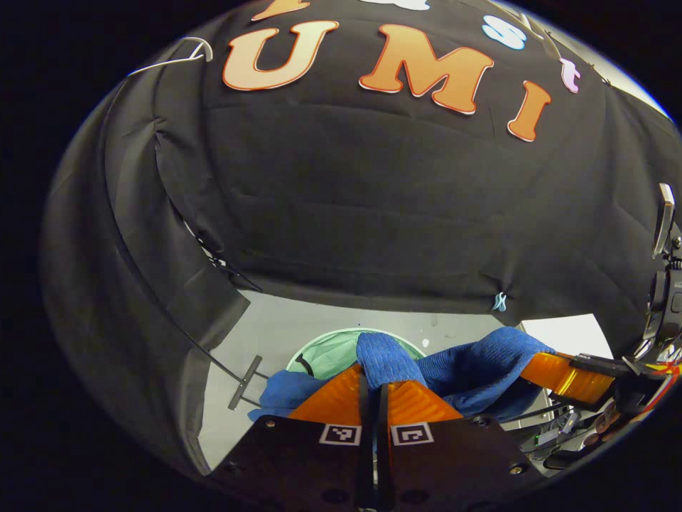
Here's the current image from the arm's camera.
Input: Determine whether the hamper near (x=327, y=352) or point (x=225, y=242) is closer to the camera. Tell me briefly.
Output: That would be the hamper near (x=327, y=352).
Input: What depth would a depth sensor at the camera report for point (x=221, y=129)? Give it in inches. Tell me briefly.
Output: That's 22.4 in.
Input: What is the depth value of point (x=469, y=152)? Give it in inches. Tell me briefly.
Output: Close to 21.2 in.
